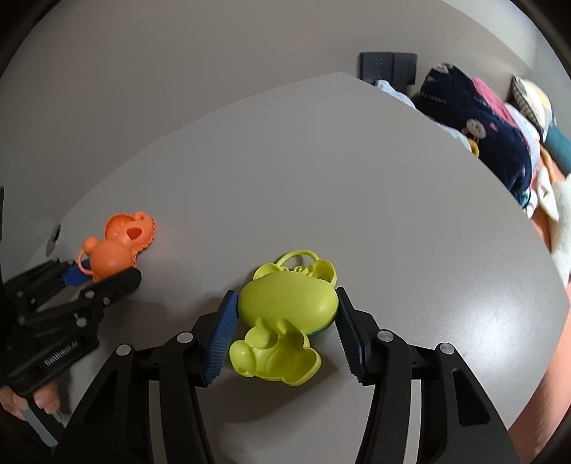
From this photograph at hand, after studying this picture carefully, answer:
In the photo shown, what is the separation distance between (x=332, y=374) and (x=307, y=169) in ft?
0.518

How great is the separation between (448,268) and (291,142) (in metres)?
0.179

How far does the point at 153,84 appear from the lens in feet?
0.626

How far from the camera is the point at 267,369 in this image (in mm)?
91

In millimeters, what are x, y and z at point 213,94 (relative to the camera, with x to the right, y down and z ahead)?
(-102, -206, 249)

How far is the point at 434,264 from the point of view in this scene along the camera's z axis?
126 mm

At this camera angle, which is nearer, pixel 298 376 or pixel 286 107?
pixel 298 376

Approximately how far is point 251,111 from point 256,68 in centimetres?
7.8

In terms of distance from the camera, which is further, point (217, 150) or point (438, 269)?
point (217, 150)

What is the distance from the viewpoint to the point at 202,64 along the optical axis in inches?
7.99

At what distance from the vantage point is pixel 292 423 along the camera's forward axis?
3.72 inches

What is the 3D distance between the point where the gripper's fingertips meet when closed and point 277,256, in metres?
0.032

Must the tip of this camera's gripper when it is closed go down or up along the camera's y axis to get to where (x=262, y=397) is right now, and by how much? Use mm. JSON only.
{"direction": "down", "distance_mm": 57}

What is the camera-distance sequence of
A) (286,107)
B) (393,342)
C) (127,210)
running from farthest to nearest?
(286,107), (127,210), (393,342)

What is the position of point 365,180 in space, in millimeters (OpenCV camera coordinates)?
(67, -49, 168)

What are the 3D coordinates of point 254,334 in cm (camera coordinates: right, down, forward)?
(-1.5, 4.6, 9.9)

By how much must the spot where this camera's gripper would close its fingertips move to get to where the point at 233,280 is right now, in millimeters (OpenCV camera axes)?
(-36, -9, 14)

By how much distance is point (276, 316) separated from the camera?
0.098 m

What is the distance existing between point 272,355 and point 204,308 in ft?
0.214

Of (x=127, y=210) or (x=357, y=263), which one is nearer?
(x=357, y=263)

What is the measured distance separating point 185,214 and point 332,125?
0.175m

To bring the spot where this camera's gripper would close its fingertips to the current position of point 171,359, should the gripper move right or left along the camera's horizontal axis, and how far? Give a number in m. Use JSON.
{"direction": "left", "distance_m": 0.040}

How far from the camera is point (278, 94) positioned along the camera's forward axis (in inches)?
10.41

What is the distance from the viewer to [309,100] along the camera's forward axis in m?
0.246

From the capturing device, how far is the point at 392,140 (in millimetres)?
190

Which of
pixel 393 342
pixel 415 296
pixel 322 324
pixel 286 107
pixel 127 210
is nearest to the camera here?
pixel 393 342
